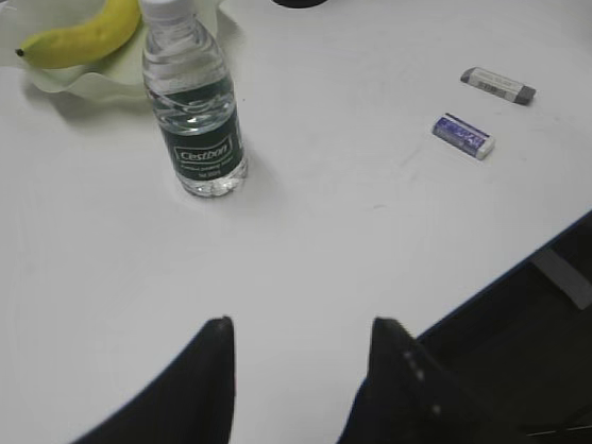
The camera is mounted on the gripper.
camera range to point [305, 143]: 45 cm
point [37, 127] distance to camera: 48 cm
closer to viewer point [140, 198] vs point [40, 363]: point [40, 363]
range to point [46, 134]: 47 cm
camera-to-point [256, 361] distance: 35 cm
